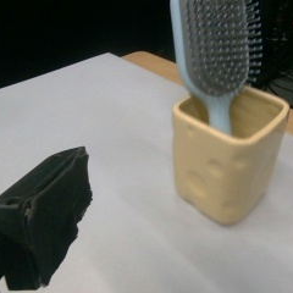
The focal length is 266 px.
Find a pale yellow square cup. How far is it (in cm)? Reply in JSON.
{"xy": [228, 161], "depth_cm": 20.6}
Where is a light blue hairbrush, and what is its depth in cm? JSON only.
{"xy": [216, 58], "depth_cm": 23.4}
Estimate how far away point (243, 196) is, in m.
0.235
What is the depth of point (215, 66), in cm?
23.4
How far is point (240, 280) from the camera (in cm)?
22.5
